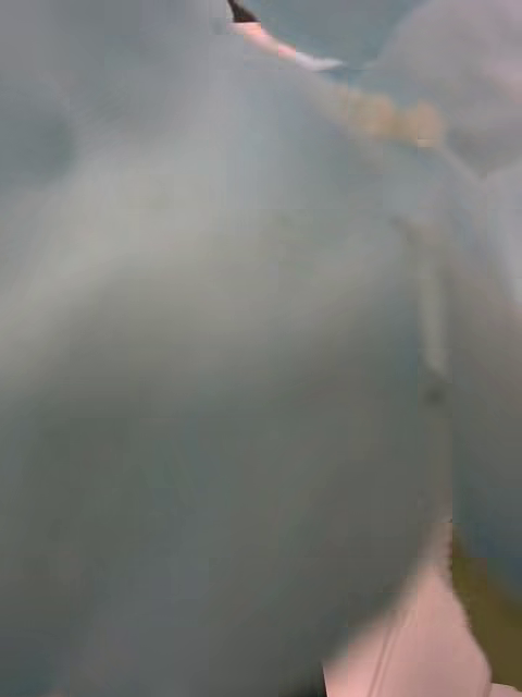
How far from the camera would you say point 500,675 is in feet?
0.687

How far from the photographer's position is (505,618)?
0.206 meters

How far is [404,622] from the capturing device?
23.4 centimetres

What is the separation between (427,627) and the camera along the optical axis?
0.229 m

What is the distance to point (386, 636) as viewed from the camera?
0.236 metres

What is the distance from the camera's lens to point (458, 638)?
22.3 cm
